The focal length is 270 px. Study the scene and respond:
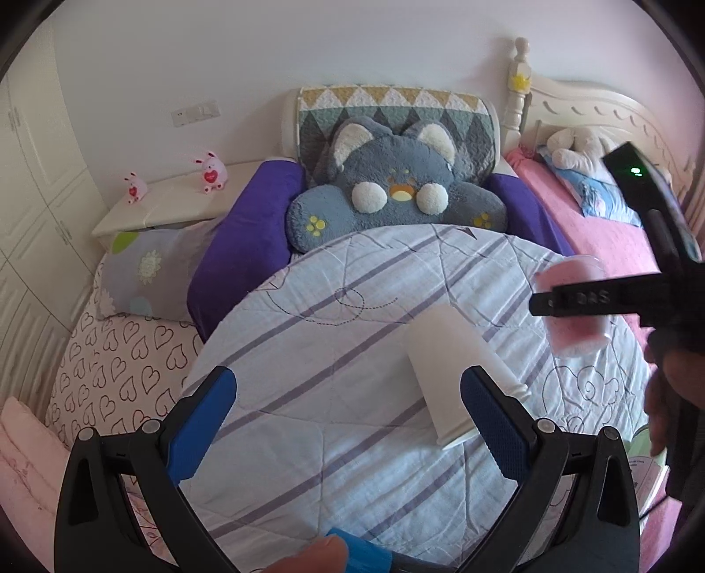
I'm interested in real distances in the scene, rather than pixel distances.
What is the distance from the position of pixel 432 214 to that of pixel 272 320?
62.5 cm

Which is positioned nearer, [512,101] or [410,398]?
[410,398]

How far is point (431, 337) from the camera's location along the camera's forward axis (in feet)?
0.614

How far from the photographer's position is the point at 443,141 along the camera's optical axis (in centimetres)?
69.3

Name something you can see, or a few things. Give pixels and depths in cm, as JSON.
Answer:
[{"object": "white cup", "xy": [445, 370], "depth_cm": 16.6}, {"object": "striped quilt", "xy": [335, 362], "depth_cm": 22.9}]

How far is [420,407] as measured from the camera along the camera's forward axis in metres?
0.199

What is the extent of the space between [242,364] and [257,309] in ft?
0.207

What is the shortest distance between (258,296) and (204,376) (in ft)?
0.334

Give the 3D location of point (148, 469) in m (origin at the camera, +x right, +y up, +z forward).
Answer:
(-0.052, -0.047, 0.045)

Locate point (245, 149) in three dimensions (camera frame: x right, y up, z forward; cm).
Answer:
(-45.0, 62.7, 103.1)

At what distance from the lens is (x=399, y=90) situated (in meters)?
0.741

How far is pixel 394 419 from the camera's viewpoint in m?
0.194

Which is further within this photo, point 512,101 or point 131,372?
point 512,101

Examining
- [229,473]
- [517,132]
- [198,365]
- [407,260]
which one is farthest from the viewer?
[517,132]

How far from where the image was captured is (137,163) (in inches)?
40.68

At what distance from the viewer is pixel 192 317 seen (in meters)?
0.516

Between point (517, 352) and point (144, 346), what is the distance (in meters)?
0.998

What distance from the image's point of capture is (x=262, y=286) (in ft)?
0.961
